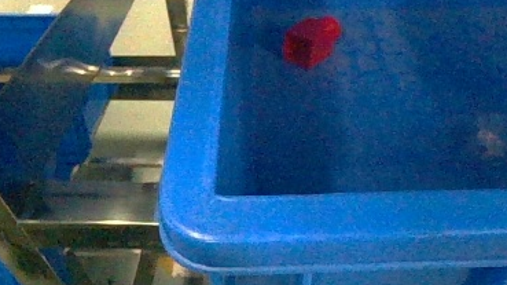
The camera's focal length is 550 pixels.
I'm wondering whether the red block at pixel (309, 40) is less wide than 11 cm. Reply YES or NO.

YES

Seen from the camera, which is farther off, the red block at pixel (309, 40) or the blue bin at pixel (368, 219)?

the red block

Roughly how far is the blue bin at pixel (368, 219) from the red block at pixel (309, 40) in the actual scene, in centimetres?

roughly 39.0 cm

